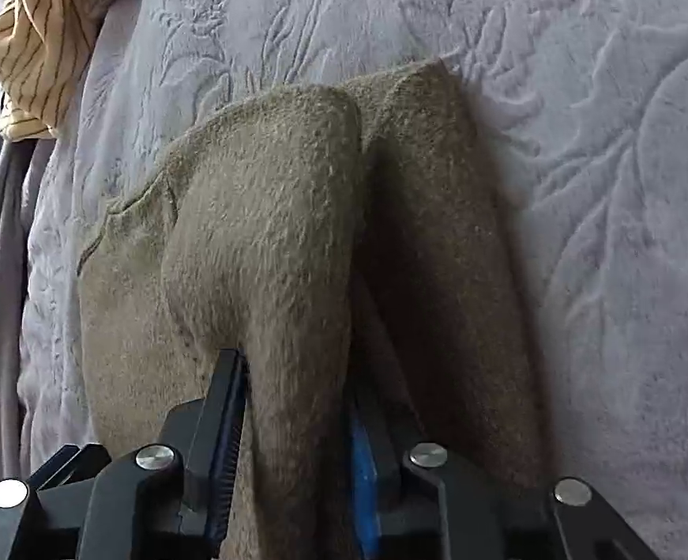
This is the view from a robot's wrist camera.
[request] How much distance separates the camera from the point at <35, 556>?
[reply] About 5.9 centimetres from the camera.
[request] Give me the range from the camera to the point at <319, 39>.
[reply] Approximately 16.9 centimetres.
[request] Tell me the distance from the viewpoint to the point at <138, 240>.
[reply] 20.3 centimetres from the camera.
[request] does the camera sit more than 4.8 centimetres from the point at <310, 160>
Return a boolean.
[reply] True
